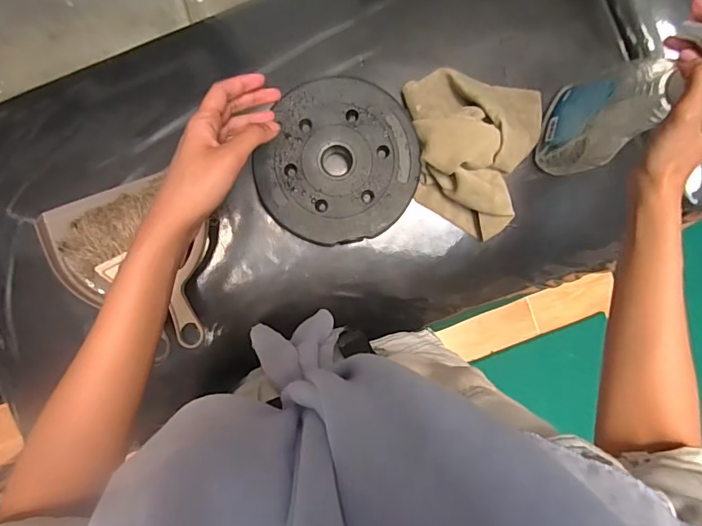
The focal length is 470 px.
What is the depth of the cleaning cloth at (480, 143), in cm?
49.4
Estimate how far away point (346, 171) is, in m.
0.483
